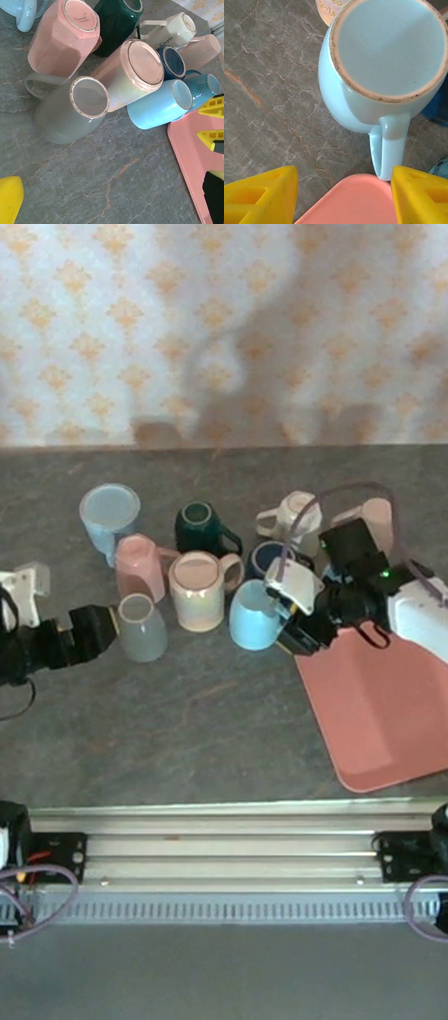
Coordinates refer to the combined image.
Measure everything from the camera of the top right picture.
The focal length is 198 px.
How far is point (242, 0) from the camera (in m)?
0.209
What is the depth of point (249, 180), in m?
0.074
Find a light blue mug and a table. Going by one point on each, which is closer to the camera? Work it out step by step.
Light blue mug: pixel (382, 47), depth ≈ 9.1 cm
Table: pixel (230, 82), depth ≈ 19.5 cm
Comparison: 9.1 < 19.5
Closer to the camera: light blue mug
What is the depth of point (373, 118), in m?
0.100
